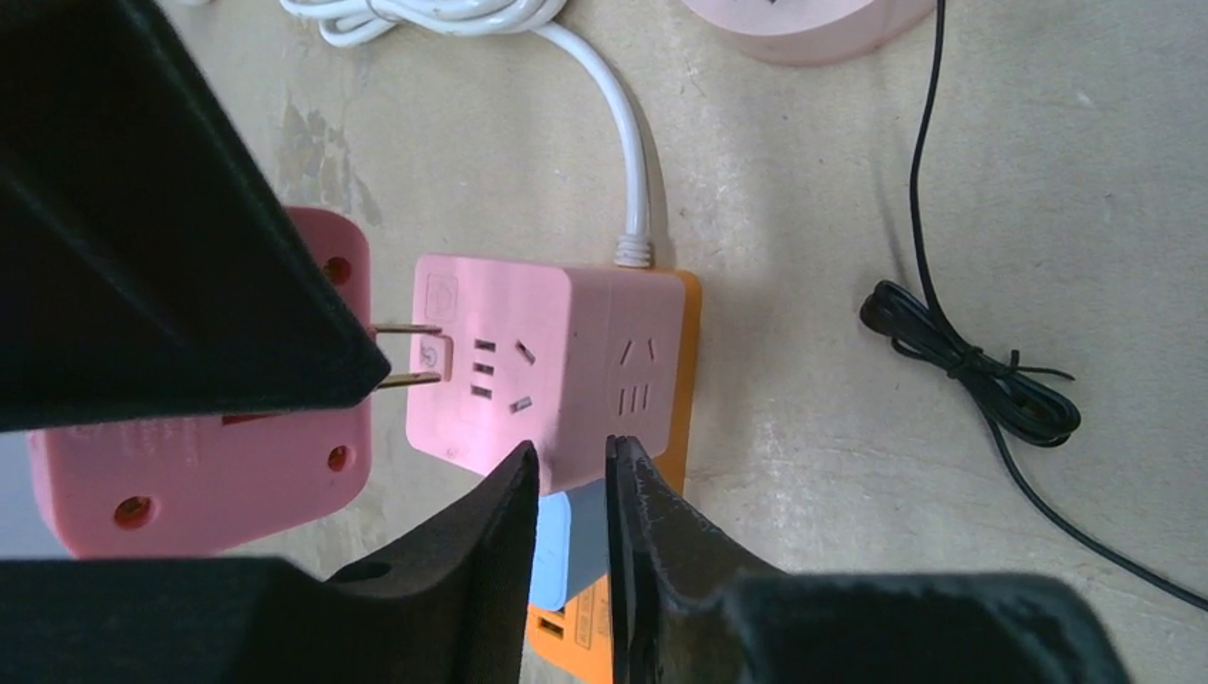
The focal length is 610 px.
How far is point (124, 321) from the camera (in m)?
0.090
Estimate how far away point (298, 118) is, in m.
0.366
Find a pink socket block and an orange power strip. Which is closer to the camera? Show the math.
Pink socket block: at (556, 345), depth ≈ 15.1 cm
Orange power strip: at (567, 634), depth ≈ 23.6 cm
Depths: 15.1 < 23.6
Closer: pink socket block
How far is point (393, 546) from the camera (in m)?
0.084
